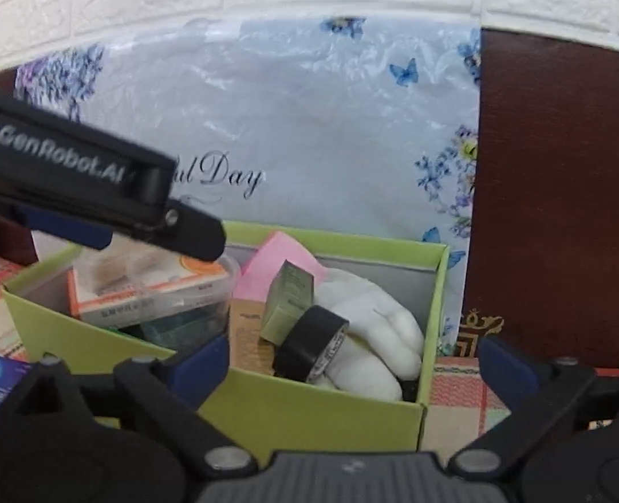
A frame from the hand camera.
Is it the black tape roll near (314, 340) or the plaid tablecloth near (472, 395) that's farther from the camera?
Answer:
The plaid tablecloth
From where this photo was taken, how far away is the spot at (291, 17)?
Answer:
27.8 centimeters
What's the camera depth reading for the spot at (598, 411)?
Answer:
7.1 centimeters
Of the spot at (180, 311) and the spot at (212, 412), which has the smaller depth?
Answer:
The spot at (212, 412)
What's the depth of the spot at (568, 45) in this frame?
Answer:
21.6 centimeters
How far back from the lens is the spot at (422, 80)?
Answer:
25.5 centimeters
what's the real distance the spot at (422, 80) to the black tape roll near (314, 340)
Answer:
17.8 centimeters
